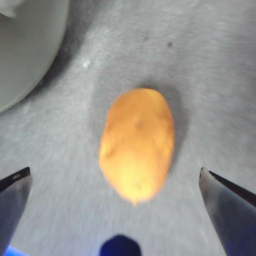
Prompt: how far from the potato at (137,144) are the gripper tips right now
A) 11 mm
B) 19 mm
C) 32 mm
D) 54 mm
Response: D)

